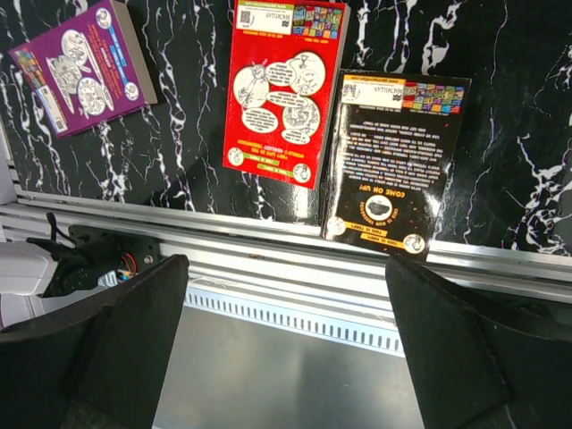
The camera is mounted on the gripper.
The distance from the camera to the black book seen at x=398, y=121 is fourteen inches.
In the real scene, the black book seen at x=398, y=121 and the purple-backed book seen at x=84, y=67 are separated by seventeen inches, point to point.
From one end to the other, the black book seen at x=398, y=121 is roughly eight inches.
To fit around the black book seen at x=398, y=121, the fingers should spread five inches.
